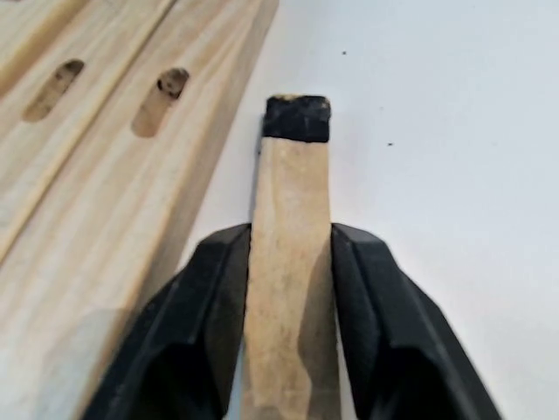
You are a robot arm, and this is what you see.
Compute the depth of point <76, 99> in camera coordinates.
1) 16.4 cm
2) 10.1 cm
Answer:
2
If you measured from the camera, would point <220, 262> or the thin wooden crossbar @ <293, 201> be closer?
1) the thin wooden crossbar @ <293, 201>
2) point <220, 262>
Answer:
2
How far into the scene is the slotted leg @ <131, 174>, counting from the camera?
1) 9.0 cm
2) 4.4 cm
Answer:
1
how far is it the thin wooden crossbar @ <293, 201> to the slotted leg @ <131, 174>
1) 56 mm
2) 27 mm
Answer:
1
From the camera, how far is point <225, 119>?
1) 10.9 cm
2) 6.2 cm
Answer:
1
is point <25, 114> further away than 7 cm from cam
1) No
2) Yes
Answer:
2
